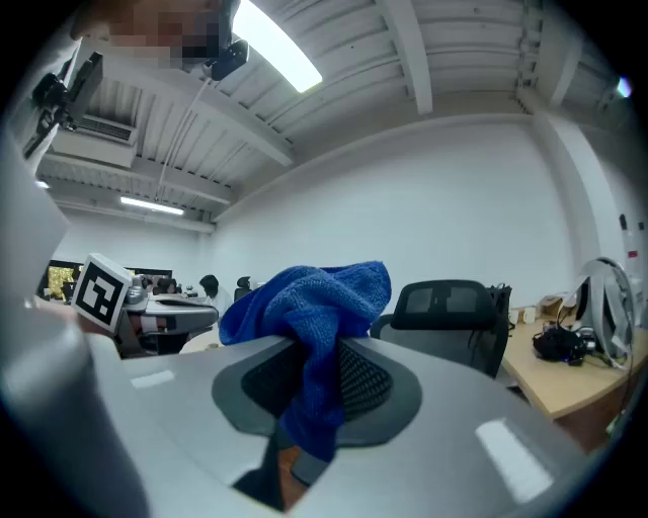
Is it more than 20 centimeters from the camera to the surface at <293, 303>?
no

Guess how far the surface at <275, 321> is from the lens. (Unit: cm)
9.2 centimeters from the camera.

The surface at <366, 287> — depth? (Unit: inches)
It's 4.0 inches away.

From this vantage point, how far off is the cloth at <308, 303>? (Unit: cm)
Looks like 9.4 centimeters.

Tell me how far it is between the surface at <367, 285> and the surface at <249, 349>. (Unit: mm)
They're about 82 millimeters apart.

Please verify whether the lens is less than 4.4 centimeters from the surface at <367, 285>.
no

